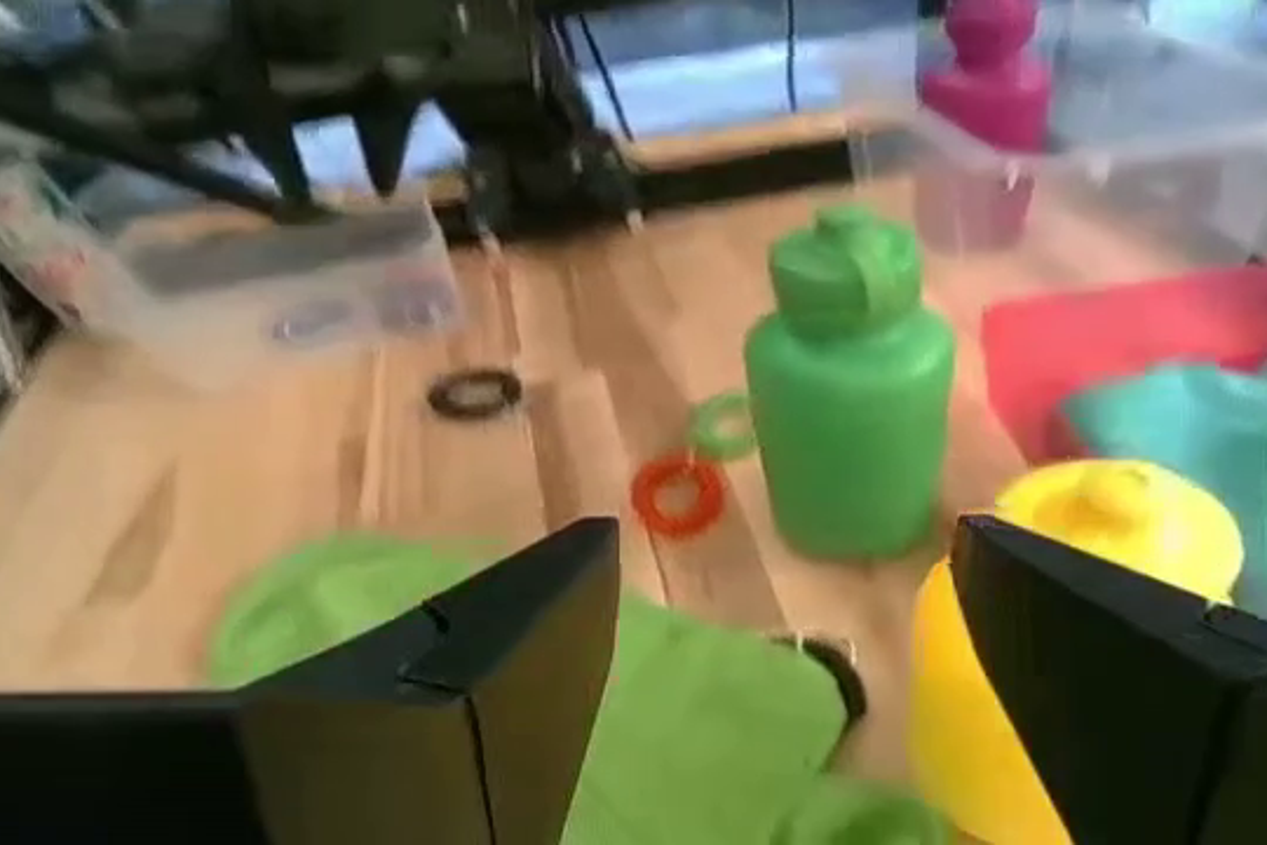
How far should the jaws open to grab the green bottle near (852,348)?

About 73 mm, judging by the image.

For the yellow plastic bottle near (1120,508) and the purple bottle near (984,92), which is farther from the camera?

The purple bottle, I'd say.

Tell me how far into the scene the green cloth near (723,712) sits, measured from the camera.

That's 297 mm.

